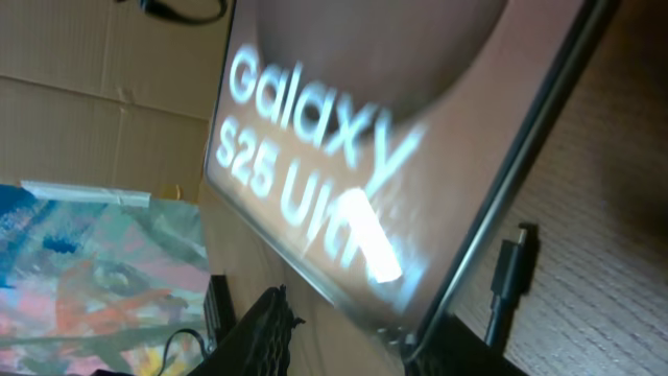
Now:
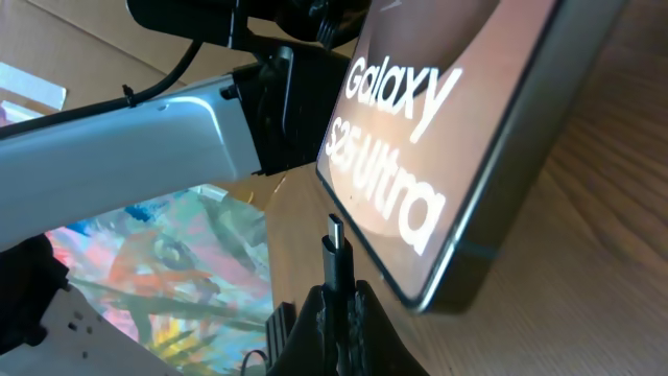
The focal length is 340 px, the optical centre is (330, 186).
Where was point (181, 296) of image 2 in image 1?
[147, 322]
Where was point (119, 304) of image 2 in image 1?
[82, 352]
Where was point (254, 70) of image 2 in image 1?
moved
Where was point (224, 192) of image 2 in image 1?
[147, 195]
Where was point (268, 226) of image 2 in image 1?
[201, 214]
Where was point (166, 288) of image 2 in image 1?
[128, 319]
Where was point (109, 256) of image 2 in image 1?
[47, 303]
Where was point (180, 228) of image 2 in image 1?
[115, 248]
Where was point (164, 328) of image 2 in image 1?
[144, 362]
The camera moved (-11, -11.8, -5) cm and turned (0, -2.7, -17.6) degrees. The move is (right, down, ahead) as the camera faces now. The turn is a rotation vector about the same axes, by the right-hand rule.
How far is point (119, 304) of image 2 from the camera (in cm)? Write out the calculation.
Same point in image 1: (82, 352)
Lens distortion: small
Corrected for the turn = (82, 352) rotated by (0, 2.7, 17.6) degrees = (69, 269)
Shift in x = 69 − 119 = -50 px
Pixels from centre = 69 − 330 = -261 px
Depth = (focal length × move right − pixels from centre × move ahead) ÷ shift = (340 × (-11) − (-261) × (-5)) ÷ (-50) = (-3740 − 1305) ÷ (-50) = -5045 ÷ (-50) = 100.9 cm
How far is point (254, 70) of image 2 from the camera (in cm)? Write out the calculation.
Same point in image 1: it moved, so can't triangulate
Estimated depth ≈ 19.7 cm
